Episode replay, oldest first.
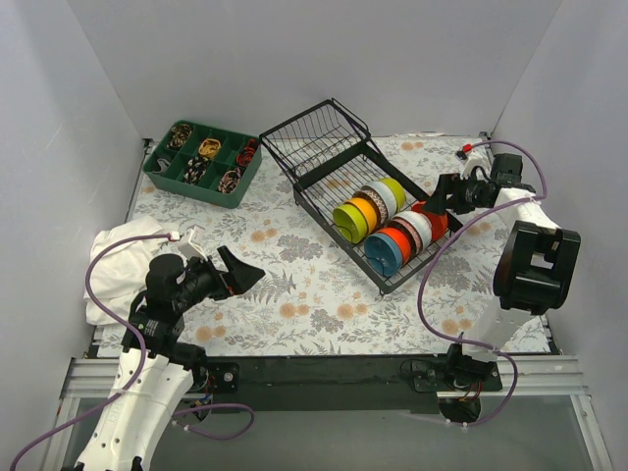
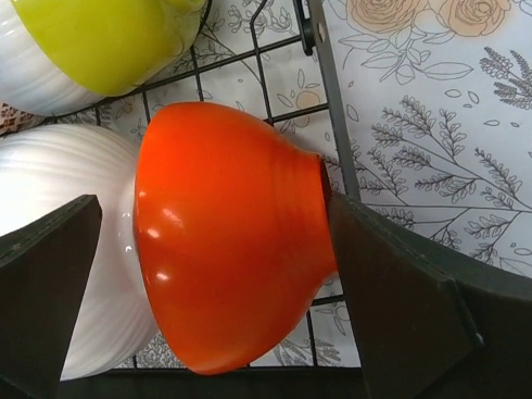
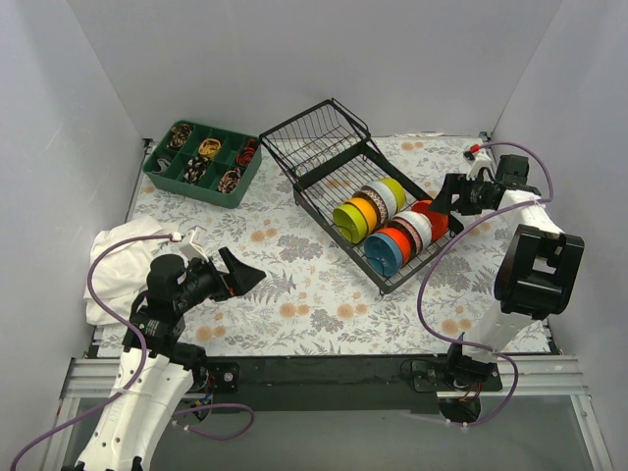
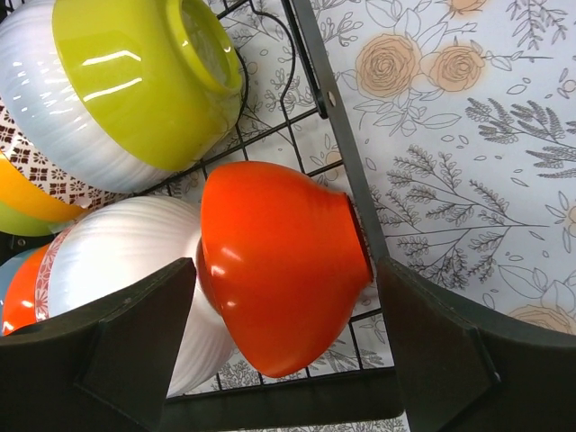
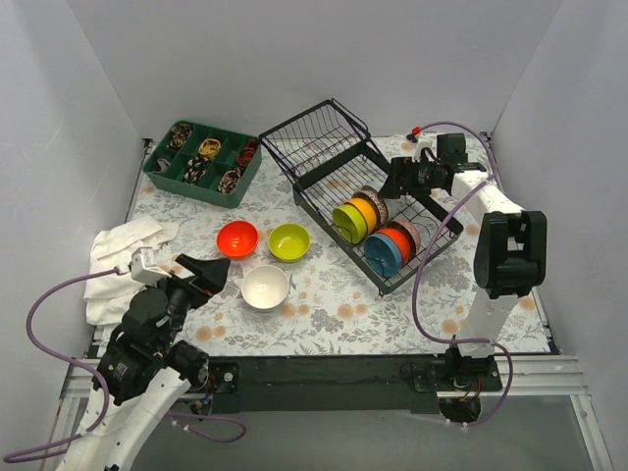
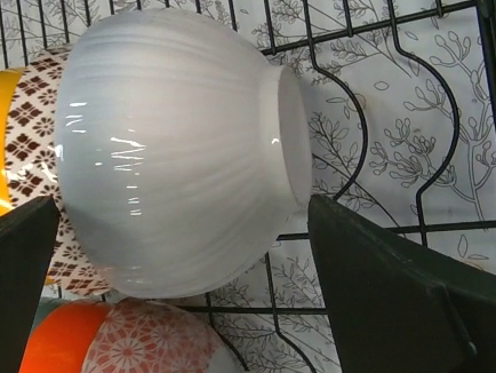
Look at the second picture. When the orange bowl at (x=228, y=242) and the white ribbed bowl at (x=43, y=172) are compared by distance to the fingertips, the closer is the orange bowl.
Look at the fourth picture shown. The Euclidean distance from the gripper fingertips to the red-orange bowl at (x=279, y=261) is 0.010 meters.
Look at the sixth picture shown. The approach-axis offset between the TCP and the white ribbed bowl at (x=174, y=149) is 0.006 meters.
